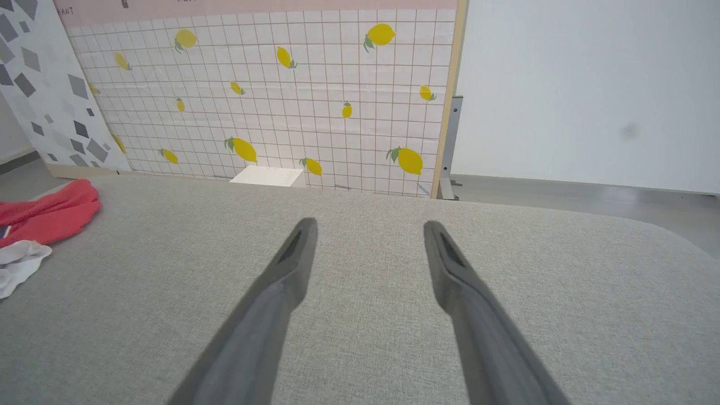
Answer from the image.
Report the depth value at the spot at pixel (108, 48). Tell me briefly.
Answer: Depth: 0.878 m.
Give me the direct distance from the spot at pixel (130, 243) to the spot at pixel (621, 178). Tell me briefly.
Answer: Just about 1.425 m.
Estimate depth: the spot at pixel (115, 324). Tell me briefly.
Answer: Approximately 0.236 m.
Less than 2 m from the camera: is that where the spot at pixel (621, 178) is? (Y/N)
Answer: Y.
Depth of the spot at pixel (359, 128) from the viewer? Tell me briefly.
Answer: About 0.880 m.
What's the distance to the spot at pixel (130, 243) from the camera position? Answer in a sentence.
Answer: I'd say 0.327 m.
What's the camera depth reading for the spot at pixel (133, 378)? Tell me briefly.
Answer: 0.200 m, roughly.
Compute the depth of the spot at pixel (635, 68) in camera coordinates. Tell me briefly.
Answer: About 0.819 m from the camera.
